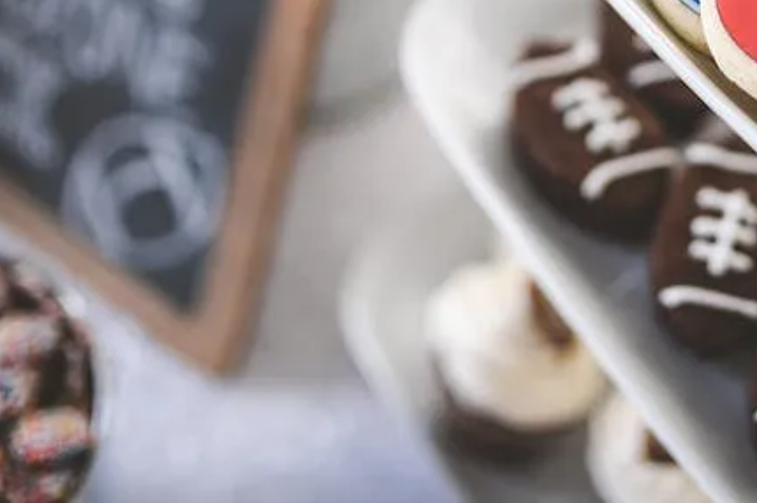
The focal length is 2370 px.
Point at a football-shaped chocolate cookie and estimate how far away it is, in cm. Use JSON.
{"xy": [720, 248], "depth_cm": 65.3}
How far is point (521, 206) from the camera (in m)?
0.662
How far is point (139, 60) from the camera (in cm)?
78.4
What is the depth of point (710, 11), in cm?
55.4
